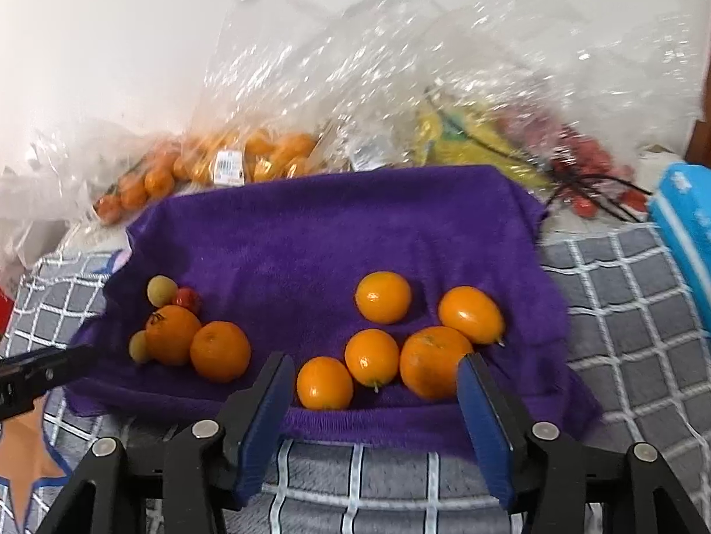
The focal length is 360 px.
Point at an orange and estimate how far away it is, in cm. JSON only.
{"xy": [431, 355], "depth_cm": 18.6}
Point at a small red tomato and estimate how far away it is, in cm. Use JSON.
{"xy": [185, 296], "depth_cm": 24.8}
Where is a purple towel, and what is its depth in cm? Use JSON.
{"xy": [275, 259], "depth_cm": 28.8}
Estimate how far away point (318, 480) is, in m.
0.175
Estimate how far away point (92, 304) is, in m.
0.285
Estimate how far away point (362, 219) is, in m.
0.306
